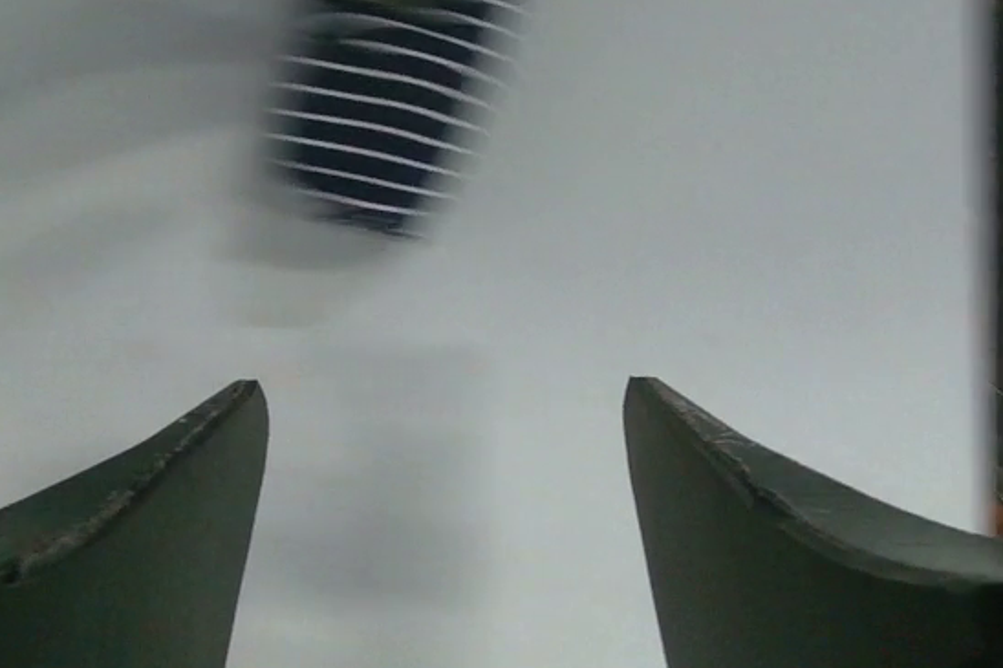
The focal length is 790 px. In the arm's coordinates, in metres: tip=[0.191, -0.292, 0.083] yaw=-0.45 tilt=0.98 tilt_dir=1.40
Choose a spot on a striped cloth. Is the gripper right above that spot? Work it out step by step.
Striped cloth: pixel (396, 72)
Going straight down, the gripper lands at: (544, 384)
Error right in the image ≈ -0.032 m
Error up in the image ≈ 0.083 m
Image right, in the arm's axes = (cos(yaw), sin(yaw)) = (cos(-0.45), sin(-0.45)) = (0.900, -0.435)
Image up, in the arm's axes = (-sin(yaw), cos(yaw)) = (0.435, 0.900)
Move = error right · image right + error up · image up = -0.032 · (0.900, -0.435) + 0.083 · (0.435, 0.900) = (0.007, 0.089) m
Goal = tip + move = (0.191, -0.292) + (0.007, 0.089) = (0.198, -0.203) m
Distance to move = √(0.007² + 0.089²) = 0.089 m
Lined up (within 0.02 m)? 0.089 ≥ 0.02, so no
